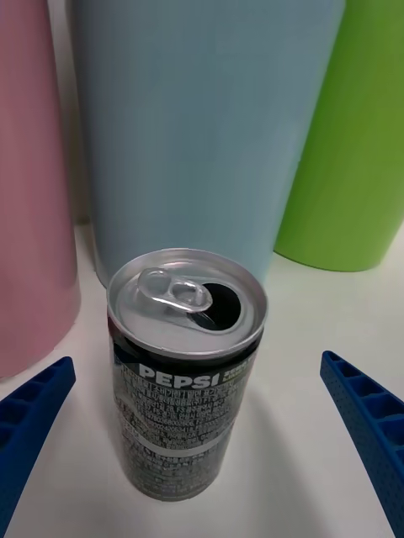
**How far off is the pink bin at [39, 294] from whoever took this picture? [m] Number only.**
0.183

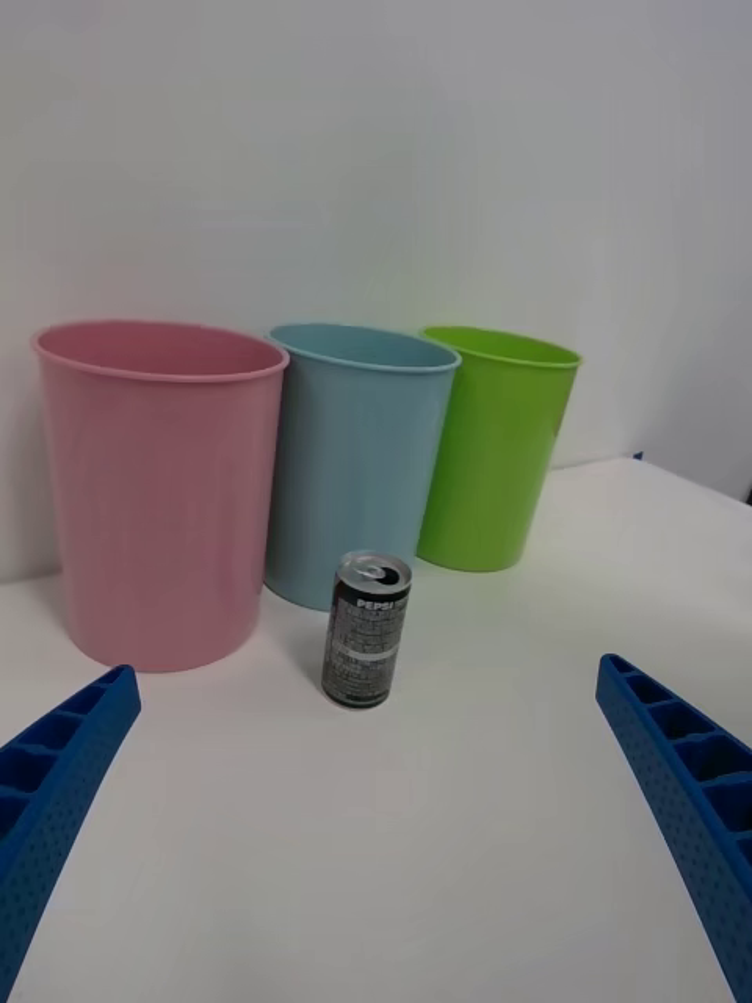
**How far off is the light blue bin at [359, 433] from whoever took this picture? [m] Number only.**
0.472

